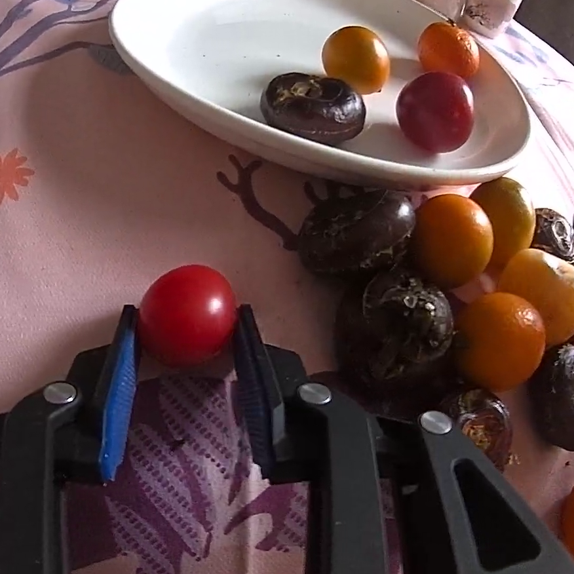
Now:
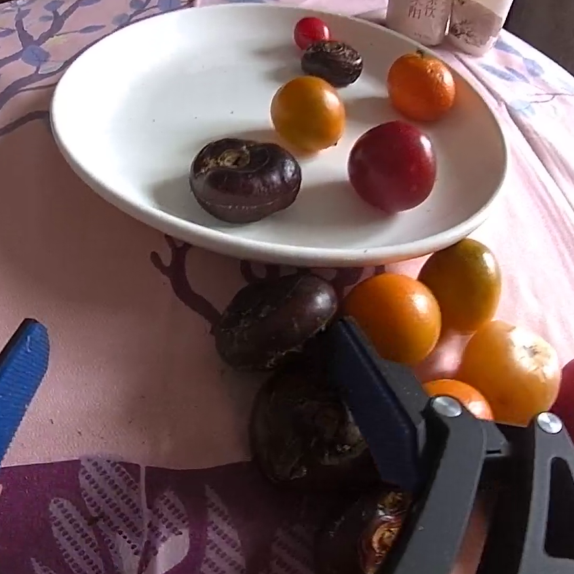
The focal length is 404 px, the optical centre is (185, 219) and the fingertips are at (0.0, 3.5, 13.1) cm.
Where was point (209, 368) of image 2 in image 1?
[287, 280]
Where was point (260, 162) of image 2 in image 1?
[334, 93]
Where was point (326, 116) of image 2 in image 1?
[377, 63]
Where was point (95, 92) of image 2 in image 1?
[149, 23]
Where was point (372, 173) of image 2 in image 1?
[422, 113]
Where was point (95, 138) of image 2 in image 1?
[161, 62]
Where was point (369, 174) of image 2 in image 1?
[418, 115]
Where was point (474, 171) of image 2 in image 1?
[501, 125]
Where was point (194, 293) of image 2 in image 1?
[264, 211]
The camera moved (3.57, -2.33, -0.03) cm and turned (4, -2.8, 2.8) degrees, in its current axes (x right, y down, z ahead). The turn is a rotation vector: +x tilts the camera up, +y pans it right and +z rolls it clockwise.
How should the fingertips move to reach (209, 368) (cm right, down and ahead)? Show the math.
In image 1: (287, 280)
Lens distortion: small
Without the rotation = (287, 280) rotated by (-4, 2.8, -2.8) degrees = (313, 305)
Disparity in x = 313 - 209 = 104 px
Pixels from centre = 313 - 185 = 128 px
Depth = (focal length * move right - pixels from centre * move ahead) / disparity = (404 * 3.57 - 128 * (-0.03)) / 104 = (1442.28 - (-3.84)) / 104 = 1446.12 / 104 = 13.9 cm
Right of the camera ~ 0.9 cm
Down from the camera ~ 5.3 cm
From the fingertips = (right, down, depth) - fingertips = (0.9, 5.3, 13.9) - (0.0, 3.5, 13.1) = (0.9, 1.8, 0.8) cm
Between the fingers? no
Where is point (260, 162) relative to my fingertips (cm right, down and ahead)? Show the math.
In image 1: (334, 93)
Lens distortion: too large to triangulate
Depth ~ 16.2 cm
Right of the camera = (x - centre x) * depth / focal length = (260 - 185) * 16.2 / 404 = 3.0 cm
Down from the camera = (y - centre y) * depth / focal length = (162 - 219) * 16.2 / 404 = -2.3 cm
From the fingertips = (right, down, depth) - fingertips = (3.0, -2.3, 16.2) - (0.0, 3.5, 13.1) = (3.0, -5.8, 3.1) cm
Between the fingers? no
